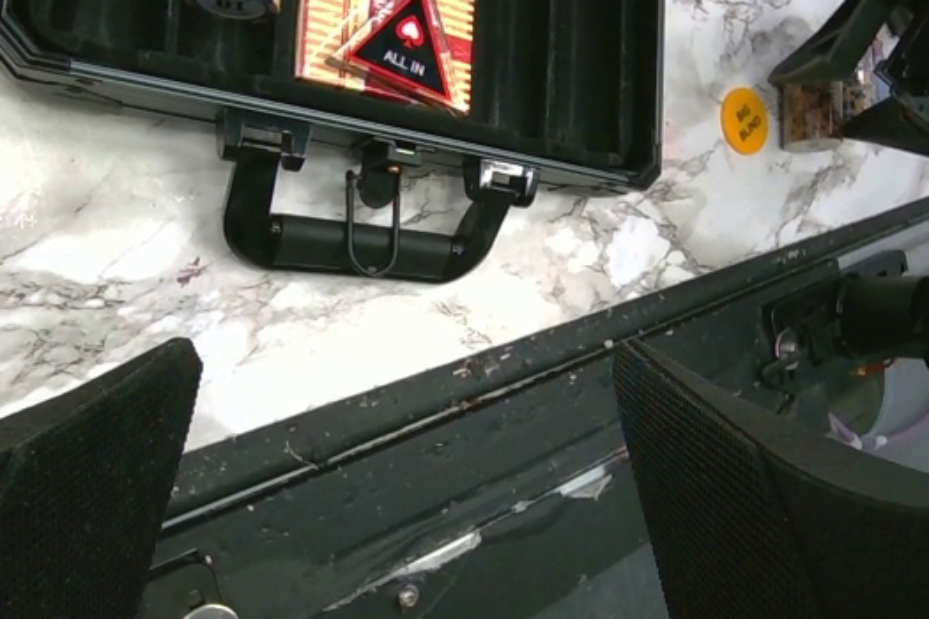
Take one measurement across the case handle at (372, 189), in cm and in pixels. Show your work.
Real size ≈ 6.1 cm
Endpoints: (360, 274), (379, 141)
Size in pixels = √((379 - 360)² + (274 - 141)²) = 134 px
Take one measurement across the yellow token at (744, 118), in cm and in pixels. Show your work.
Real size ≈ 4.8 cm
Endpoints: (744, 89), (744, 154)
Size in pixels = 154 - 89 = 65 px
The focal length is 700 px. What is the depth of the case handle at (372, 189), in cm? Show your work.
Distance = focal length · real size / size in pixels = 700 · 6.1 / 134 = 31.9 cm
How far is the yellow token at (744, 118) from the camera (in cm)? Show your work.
Distance = focal length · real size / size in pixels = 700 · 4.8 / 65 = 51.7 cm
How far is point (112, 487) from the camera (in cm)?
11.1
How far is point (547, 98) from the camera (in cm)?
37.8
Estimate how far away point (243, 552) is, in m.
0.31
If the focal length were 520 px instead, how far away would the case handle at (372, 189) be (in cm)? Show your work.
Distance = focal length · real size / size in pixels = 520 · 6.1 / 134 = 23.7 cm
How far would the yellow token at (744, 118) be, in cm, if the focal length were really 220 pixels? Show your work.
Distance = focal length · real size / size in pixels = 220 · 4.8 / 65 = 16.2 cm
